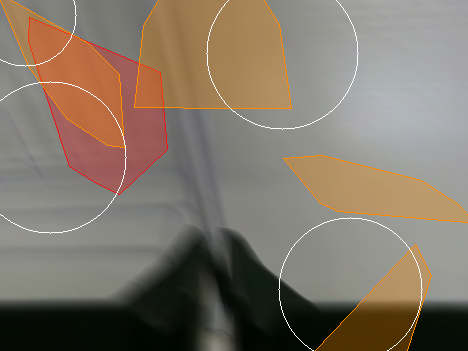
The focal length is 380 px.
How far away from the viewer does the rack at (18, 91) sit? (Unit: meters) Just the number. 0.226
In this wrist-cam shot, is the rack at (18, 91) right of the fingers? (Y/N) N.
